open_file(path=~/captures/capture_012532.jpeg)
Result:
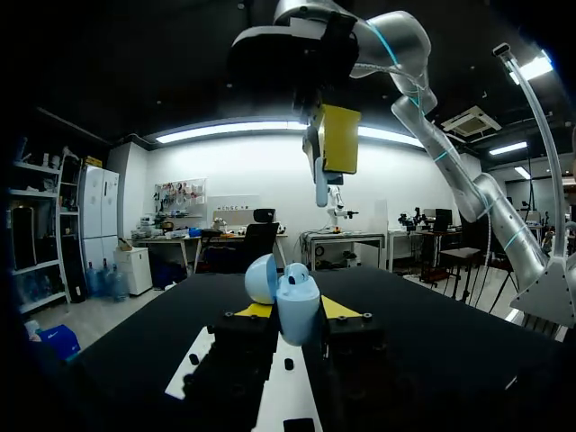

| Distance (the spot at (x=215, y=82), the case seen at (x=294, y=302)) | 3.46 meters |
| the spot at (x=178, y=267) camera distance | 2.33 meters |
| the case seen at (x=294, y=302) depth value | 0.09 meters |
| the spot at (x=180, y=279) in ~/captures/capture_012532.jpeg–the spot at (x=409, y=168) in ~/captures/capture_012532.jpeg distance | 4.58 meters |
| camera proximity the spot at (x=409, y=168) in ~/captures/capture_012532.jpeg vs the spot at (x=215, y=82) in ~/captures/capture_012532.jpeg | the spot at (x=215, y=82) in ~/captures/capture_012532.jpeg |
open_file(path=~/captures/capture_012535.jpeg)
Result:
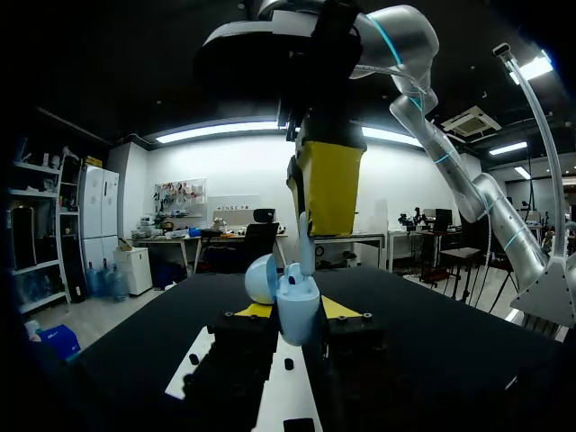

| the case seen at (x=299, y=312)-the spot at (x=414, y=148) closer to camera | the case seen at (x=299, y=312) |
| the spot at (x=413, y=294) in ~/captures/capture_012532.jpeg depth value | 0.38 meters |
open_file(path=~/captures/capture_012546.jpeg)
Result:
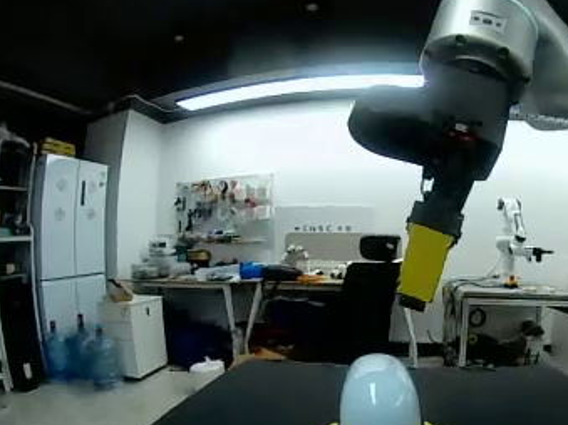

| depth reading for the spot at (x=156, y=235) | 3.89 meters |
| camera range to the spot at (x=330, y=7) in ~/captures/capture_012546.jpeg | 2.86 meters |
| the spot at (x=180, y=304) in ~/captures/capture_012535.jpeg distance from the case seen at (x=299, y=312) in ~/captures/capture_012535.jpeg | 0.41 meters |
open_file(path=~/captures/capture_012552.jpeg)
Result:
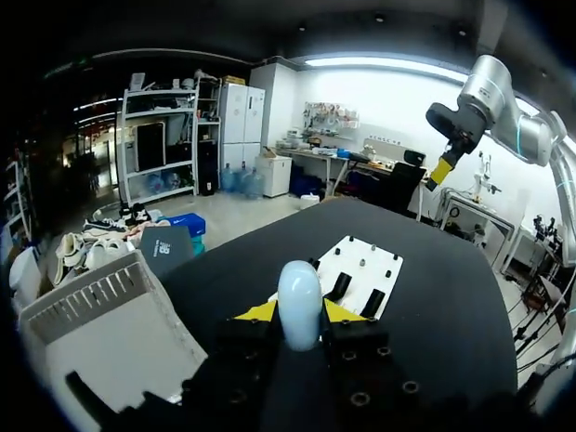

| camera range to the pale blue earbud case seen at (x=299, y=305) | 0.09 meters |
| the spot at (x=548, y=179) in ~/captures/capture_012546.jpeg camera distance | 2.56 meters |
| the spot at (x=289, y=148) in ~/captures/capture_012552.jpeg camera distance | 3.27 meters |
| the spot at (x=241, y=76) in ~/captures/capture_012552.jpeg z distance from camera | 3.36 meters |
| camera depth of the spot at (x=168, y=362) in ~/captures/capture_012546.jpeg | 2.84 meters |
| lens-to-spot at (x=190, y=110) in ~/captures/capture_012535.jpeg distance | 2.45 meters |
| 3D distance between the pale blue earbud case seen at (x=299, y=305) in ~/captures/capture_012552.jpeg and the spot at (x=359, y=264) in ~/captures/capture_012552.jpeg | 0.33 meters |
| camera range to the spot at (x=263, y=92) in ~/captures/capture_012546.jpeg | 3.21 meters |
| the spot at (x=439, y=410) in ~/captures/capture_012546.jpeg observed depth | 0.41 meters |
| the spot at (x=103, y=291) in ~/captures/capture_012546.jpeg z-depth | 3.18 meters |
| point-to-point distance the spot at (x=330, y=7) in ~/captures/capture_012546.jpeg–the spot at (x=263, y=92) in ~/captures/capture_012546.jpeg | 1.00 meters |
